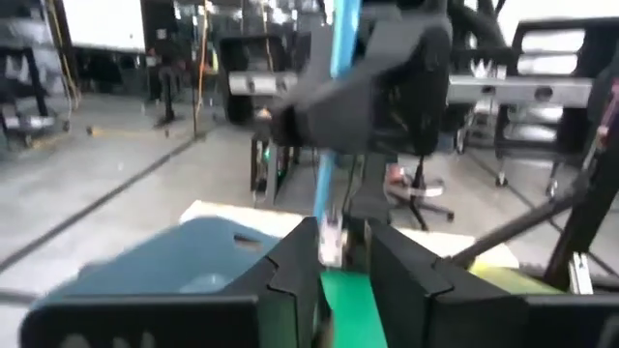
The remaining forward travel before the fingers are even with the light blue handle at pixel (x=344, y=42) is 0.038 metres.
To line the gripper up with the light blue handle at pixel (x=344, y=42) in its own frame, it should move 0.002 metres right and 0.063 metres up.
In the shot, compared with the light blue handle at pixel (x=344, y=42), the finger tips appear lower.
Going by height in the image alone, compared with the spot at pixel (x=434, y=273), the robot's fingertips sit higher.
